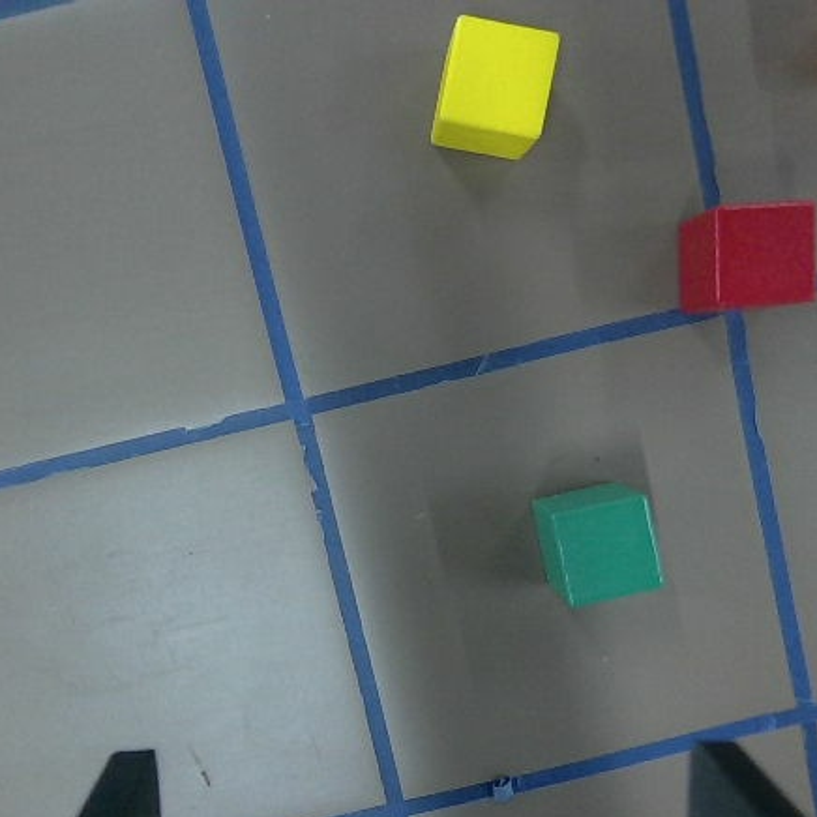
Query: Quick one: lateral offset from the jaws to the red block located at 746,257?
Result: right 17.8 cm
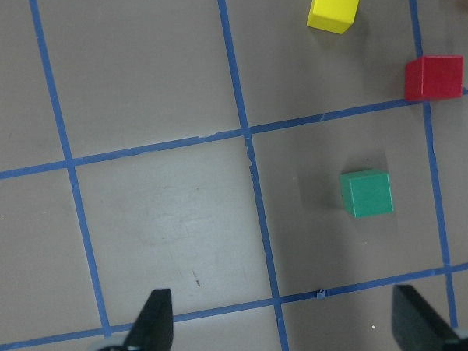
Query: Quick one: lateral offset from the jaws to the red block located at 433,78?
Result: right 20.2 cm
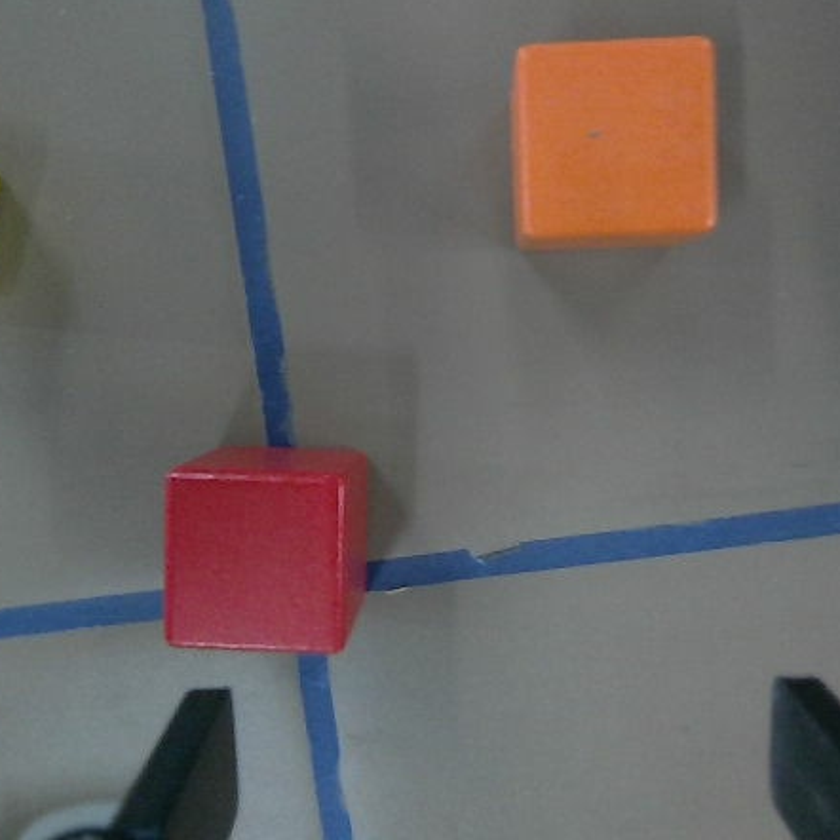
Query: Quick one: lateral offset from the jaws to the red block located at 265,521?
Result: left 5.1 cm
